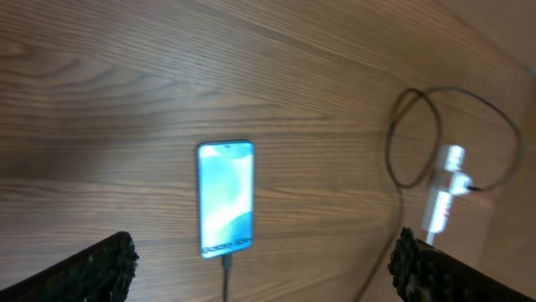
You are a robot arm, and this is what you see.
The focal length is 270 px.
The lateral shift required before the jaws line up with the phone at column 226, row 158 is 2.1 inches to the left.
Looking down the gripper's axis, the fingertips are behind the phone by 9.5 inches.
